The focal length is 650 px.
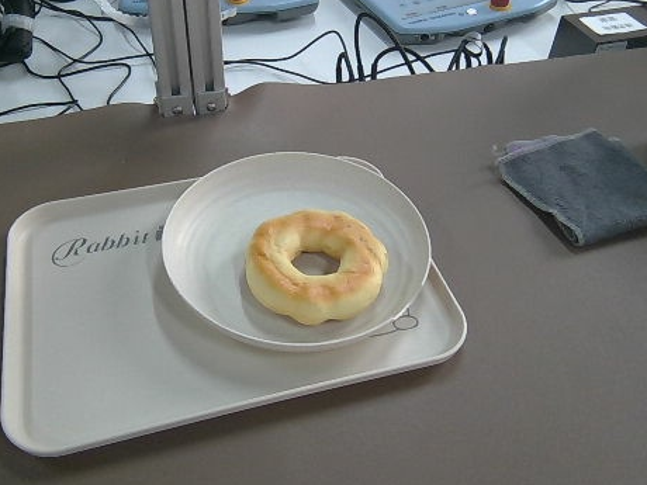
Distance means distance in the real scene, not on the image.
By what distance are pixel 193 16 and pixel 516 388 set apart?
0.402 meters

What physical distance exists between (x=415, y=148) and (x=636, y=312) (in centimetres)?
23.9

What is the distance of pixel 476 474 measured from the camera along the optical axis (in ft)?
1.302

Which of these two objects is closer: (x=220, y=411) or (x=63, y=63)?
(x=220, y=411)

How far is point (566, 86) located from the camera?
2.321 feet

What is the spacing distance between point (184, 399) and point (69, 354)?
0.088m

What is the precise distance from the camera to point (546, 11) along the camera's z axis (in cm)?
104.0

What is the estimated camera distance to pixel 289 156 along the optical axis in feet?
1.823

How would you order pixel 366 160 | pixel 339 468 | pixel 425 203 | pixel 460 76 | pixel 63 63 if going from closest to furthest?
pixel 339 468 < pixel 425 203 < pixel 366 160 < pixel 460 76 < pixel 63 63

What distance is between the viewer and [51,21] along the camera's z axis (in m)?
0.961

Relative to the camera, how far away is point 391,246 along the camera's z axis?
0.512 m

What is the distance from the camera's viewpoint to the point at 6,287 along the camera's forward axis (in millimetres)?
462

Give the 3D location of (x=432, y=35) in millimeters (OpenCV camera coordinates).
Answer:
(158, -300, 945)

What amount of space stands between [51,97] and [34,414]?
53.9 cm

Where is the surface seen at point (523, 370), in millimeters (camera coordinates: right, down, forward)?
(136, 87, 450)

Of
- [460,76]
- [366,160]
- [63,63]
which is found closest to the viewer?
[366,160]

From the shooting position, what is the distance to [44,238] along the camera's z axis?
510 millimetres

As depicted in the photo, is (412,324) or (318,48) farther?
(318,48)

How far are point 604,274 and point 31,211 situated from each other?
0.453m

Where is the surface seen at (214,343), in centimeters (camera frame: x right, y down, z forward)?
(-7.5, 6.9, 45.0)

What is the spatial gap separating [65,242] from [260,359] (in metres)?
0.190

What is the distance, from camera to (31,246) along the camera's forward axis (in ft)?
1.652

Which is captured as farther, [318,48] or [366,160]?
[318,48]
